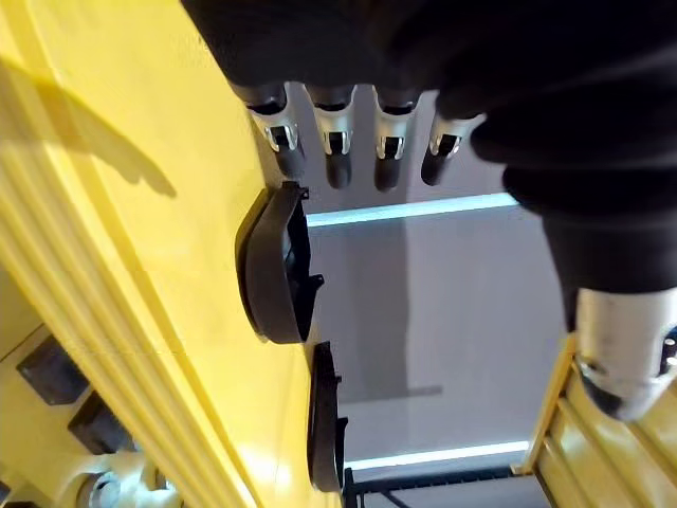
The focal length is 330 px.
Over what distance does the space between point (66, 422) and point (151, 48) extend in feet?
2.382

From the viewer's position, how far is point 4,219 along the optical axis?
0.129 m

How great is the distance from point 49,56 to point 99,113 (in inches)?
1.04

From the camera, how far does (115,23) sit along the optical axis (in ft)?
0.505

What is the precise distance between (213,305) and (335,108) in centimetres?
15.5

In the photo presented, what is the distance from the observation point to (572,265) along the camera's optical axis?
0.077m

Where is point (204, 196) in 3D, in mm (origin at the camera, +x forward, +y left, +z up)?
(234, 101, 56)

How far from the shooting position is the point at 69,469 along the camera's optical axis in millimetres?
611

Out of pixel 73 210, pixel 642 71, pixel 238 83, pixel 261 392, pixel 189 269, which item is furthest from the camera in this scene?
pixel 261 392

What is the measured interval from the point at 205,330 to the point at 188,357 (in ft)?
0.095

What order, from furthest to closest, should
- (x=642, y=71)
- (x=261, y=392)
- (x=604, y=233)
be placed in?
1. (x=261, y=392)
2. (x=604, y=233)
3. (x=642, y=71)

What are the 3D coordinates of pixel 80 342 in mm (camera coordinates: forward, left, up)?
(162, 130, -33)

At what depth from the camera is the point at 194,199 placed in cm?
21.7

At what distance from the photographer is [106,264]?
5.59 inches

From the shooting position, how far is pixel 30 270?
0.464 feet

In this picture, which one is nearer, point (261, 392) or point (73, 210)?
point (73, 210)

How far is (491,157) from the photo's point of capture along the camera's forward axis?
0.237 ft

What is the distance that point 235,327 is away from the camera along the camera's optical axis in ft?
0.876

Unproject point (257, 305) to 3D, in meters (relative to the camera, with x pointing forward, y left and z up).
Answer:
(0.290, 0.078, -0.027)

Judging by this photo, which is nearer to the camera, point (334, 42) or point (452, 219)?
point (334, 42)

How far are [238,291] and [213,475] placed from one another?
13.4 cm

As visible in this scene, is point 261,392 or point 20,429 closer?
point 261,392

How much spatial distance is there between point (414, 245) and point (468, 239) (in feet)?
0.506
